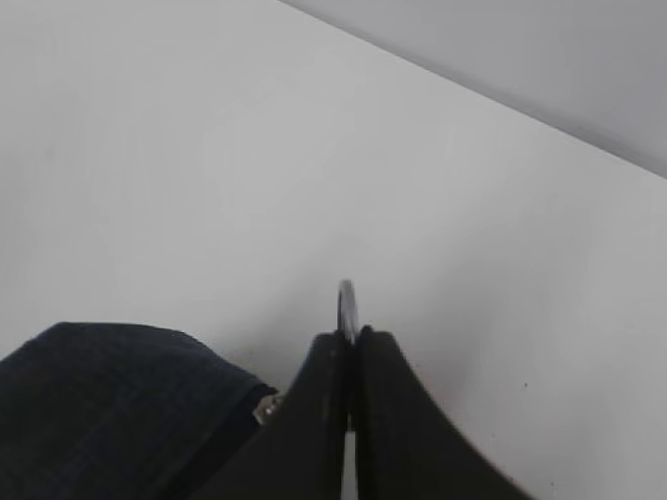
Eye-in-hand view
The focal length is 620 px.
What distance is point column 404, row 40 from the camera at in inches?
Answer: Roughly 16.1 inches
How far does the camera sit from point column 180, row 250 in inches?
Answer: Roughly 13.4 inches
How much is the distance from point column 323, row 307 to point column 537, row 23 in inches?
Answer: Roughly 7.6 inches
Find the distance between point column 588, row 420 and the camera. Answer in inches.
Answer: Roughly 11.6 inches
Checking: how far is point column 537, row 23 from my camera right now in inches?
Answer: Roughly 13.3 inches
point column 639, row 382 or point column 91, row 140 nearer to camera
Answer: Point column 639, row 382
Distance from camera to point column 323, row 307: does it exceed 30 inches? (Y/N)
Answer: N
